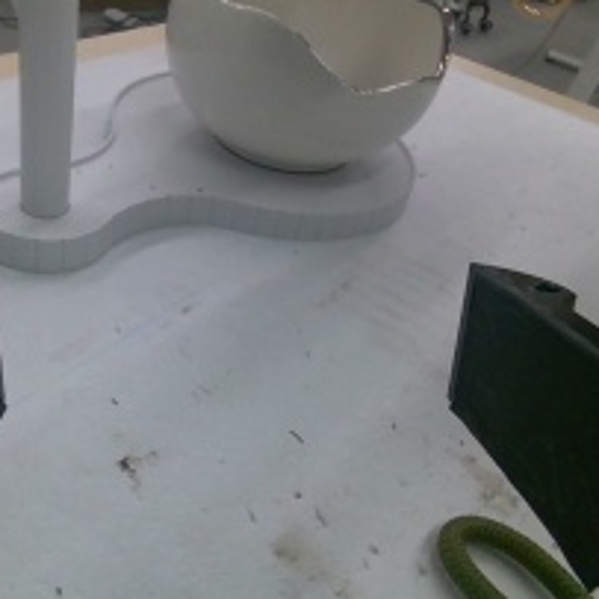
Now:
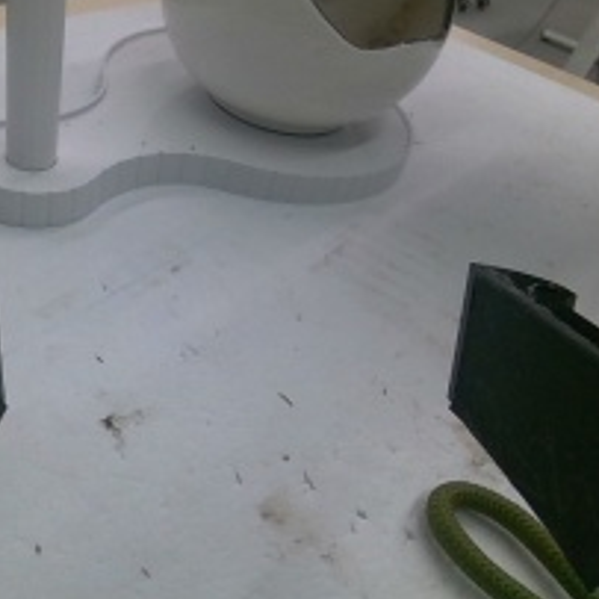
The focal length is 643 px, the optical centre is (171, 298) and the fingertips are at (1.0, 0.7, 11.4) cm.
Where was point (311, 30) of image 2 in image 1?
[309, 73]
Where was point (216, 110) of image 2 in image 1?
[223, 152]
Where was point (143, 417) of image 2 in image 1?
[157, 458]
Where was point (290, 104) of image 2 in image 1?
[294, 144]
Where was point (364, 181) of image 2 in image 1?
[369, 216]
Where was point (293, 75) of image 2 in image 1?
[295, 116]
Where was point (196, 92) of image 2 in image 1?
[201, 135]
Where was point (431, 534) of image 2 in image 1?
[443, 569]
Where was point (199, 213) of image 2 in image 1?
[208, 254]
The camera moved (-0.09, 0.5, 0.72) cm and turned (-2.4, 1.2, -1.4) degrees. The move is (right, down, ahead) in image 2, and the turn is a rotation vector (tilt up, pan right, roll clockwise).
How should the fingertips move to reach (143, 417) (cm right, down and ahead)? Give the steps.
Match in image 1: (157, 458)
Lens distortion: small
Corrected for the turn = (157, 458) rotated by (2.4, -1.2, 1.4) degrees = (140, 429)
Shift in y = 429 - 417 = 12 px
Pixels from centre = 429 - 298 = 131 px
Depth = (focal length * move down - pixels from centre * move ahead) / shift = (643 * 0.5 - 131 * 0.72) / 12 = (321.5 - 94.32) / 12 = 227.18 / 12 = 18.9 cm
Right of the camera = (x - centre x) * depth / focal length = (143 - 171) * 18.9 / 643 = -0.8 cm
Down from the camera = (y - centre y) * depth / focal length = (417 - 298) * 18.9 / 643 = 3.5 cm
Offset = (right, down, depth) - fingertips = (-0.8, 3.5, 18.9) - (1.0, 0.7, 11.4) = (-1.8, 2.8, 7.5) cm
Between the fingers? no
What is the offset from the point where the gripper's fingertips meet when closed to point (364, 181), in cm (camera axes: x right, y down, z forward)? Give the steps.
Match in image 1: (369, 216)
Lens distortion: small
Corrected for the turn = (369, 216) rotated by (2.4, -1.2, 1.4) degrees = (358, 194)
Shift in y = 194 - 181 = 13 px
Pixels from centre = 194 - 298 = -104 px
Depth = (focal length * move down - pixels from centre * move ahead) / shift = (643 * 0.5 - (-104) * 0.72) / 13 = (321.5 - (-74.88)) / 13 = 396.38 / 13 = 30.5 cm
Right of the camera = (x - centre x) * depth / focal length = (364 - 171) * 30.5 / 643 = 9.2 cm
Down from the camera = (y - centre y) * depth / focal length = (181 - 298) * 30.5 / 643 = -5.5 cm
Offset = (right, down, depth) - fingertips = (9.2, -5.5, 30.5) - (1.0, 0.7, 11.4) = (8.2, -6.2, 19.1) cm
Between the fingers? no
